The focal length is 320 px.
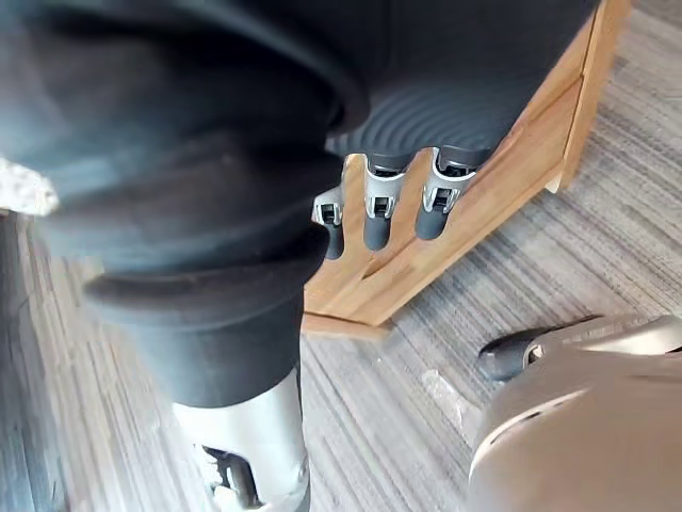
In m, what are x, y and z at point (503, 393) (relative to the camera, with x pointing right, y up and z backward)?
(0.098, -0.072, -0.185)

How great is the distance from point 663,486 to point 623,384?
0.04 metres

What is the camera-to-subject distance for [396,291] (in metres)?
0.48

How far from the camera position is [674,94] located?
1.686ft

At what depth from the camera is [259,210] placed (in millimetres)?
53

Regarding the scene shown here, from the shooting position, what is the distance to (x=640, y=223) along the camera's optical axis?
50.2 cm

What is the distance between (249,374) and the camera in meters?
0.07

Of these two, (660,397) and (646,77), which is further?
(646,77)

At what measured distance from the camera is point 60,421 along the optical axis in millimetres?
1019

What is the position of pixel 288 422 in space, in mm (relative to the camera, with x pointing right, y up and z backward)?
(-12, -40, -82)

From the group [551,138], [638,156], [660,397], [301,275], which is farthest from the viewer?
[638,156]

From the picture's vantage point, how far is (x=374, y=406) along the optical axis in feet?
2.05

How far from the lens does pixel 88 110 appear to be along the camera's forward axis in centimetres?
4.2

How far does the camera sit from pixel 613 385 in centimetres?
15.8

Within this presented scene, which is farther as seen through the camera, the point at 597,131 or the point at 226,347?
the point at 597,131

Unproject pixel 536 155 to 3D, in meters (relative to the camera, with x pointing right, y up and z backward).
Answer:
(0.261, 0.146, -0.415)

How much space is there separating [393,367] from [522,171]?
0.40 metres

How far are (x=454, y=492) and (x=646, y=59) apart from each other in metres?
0.81

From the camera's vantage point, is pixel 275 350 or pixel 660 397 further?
pixel 660 397

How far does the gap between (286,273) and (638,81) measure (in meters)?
0.78

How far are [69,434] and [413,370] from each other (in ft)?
3.59

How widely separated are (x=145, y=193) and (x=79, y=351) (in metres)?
1.31

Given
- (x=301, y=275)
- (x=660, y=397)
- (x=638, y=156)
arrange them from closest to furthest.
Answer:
(x=301, y=275), (x=660, y=397), (x=638, y=156)
